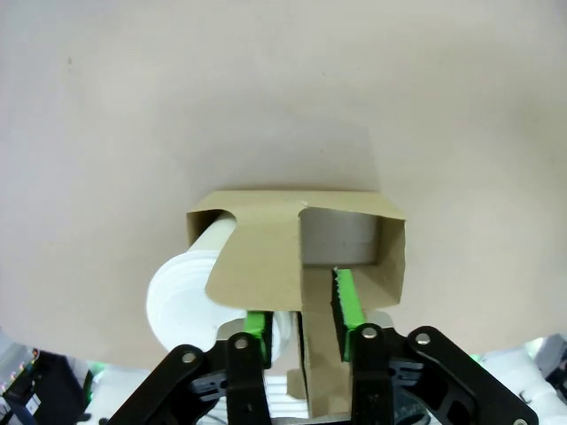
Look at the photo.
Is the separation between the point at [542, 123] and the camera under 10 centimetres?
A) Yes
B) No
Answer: B
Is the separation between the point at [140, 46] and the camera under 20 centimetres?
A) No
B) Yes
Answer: A
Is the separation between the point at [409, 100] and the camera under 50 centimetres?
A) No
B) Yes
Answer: B
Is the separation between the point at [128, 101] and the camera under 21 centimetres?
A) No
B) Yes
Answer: A
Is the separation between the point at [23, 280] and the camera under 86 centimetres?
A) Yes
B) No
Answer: A
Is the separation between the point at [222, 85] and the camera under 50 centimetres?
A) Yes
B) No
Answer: A
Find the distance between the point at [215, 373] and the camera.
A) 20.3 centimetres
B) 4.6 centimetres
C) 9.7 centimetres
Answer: C
